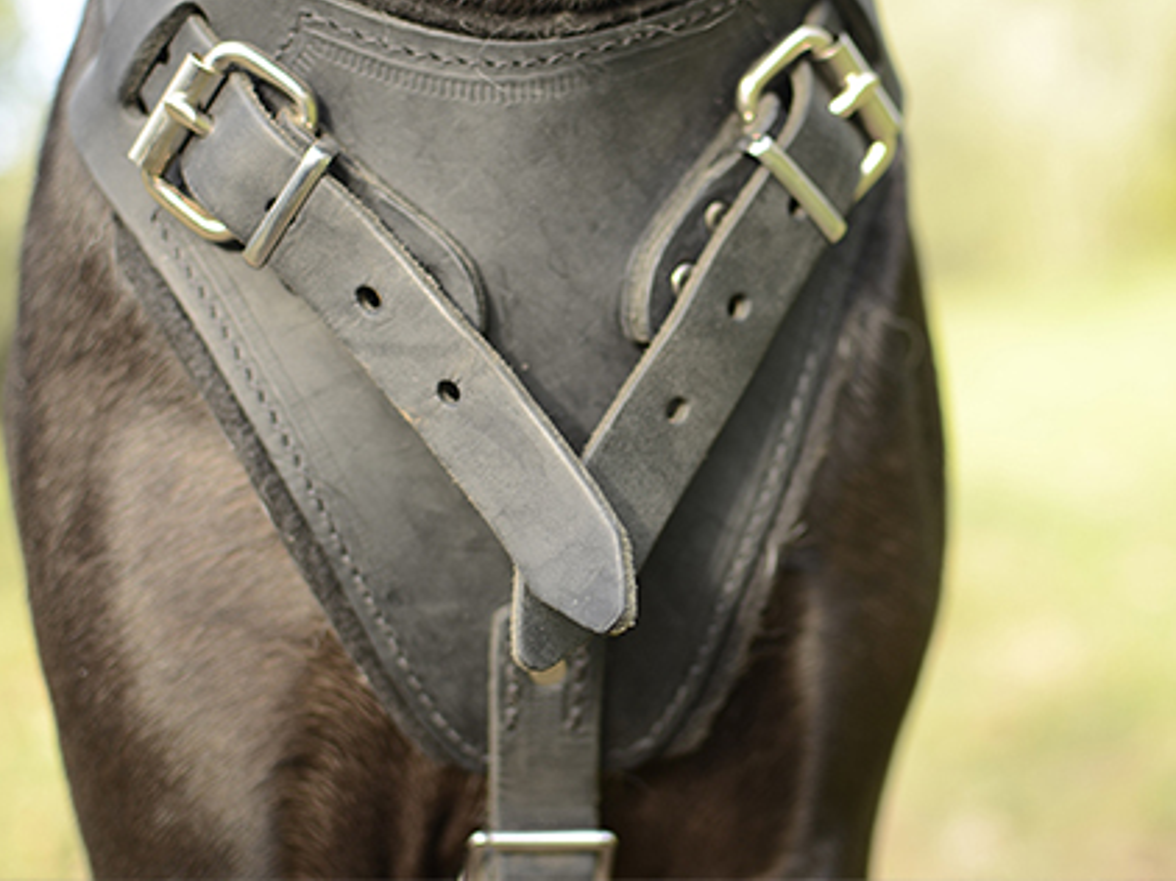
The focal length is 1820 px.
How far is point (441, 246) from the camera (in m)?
0.73
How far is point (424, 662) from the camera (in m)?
0.74
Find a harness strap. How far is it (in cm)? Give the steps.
Pixel: (712, 344)
Endpoints: (539, 662), (823, 87)
Span in pixels = √((823 − 539)² + (662 − 87)²) = 641 px
True span ≈ 26.2 cm
Depth = focal length × true span ÷ span in pixels = 1820 × 26.2 ÷ 641 = 74.4 cm
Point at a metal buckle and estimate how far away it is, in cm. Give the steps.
Pixel: (199, 124)
Endpoints: (190, 54), (268, 257)
Span in pixels = √((268 − 190)² + (257 − 54)²) = 217 px
True span ≈ 8.6 cm
Depth = focal length × true span ÷ span in pixels = 1820 × 8.6 ÷ 217 = 72.1 cm
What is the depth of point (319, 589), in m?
0.74
